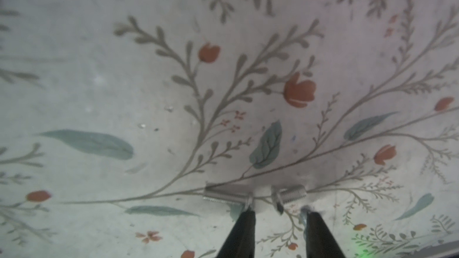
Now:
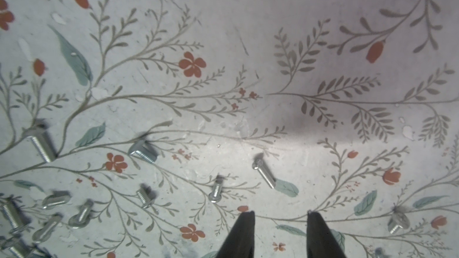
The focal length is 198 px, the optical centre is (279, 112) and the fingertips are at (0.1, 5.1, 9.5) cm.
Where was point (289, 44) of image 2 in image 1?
out of view
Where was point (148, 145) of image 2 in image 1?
out of view
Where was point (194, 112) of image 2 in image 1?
out of view
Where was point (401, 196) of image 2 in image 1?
[323, 124]
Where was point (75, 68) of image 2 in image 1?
out of view
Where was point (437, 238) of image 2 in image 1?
[383, 177]
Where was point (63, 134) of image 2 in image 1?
out of view
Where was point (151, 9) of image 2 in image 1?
out of view
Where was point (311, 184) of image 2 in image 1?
[150, 129]
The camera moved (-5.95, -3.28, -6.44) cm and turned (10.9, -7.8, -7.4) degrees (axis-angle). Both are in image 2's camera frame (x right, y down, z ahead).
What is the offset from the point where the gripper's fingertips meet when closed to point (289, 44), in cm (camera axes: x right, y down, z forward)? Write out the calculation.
In image 1: out of view, so can't triangulate
Depth by eye ≈ 10.8 cm
Right of the camera ≈ 0.6 cm
Down from the camera ≈ -3.4 cm
Offset = (right, down, depth) - fingertips = (0.6, -3.4, 10.8) - (0.1, 5.1, 9.5) = (0.5, -8.5, 1.3) cm
Is that point where the fingertips would close? no
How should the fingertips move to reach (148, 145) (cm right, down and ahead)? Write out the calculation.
In image 1: out of view, so can't triangulate
Depth by eye ≈ 13.1 cm
Right of the camera = (x - centre x) × depth / focal length = (148 - 279) × 13.1 / 198 = -8.7 cm
Down from the camera = (y - centre y) × depth / focal length = (145 - 112) × 13.1 / 198 = 2.2 cm
Offset = (right, down, depth) - fingertips = (-8.7, 2.2, 13.1) - (0.1, 5.1, 9.5) = (-8.8, -2.9, 3.6) cm
Is that point where the fingertips would close? no
